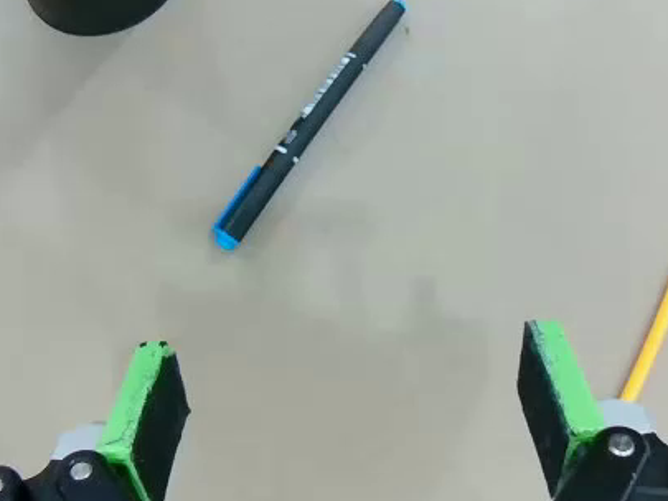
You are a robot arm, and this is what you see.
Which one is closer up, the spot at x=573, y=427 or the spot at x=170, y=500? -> the spot at x=573, y=427
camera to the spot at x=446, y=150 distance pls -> 10 inches
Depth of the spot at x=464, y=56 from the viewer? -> 10 inches
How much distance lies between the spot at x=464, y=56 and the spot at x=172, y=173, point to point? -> 5 inches
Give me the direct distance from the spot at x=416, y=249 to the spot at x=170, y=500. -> 6 inches
